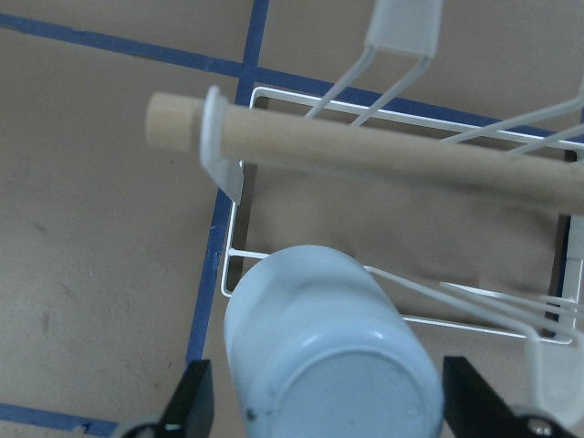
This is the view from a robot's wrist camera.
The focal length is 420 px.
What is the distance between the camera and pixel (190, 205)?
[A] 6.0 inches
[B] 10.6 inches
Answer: B
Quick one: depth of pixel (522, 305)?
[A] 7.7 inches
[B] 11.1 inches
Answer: B
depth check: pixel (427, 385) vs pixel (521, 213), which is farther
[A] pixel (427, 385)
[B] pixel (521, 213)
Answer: B
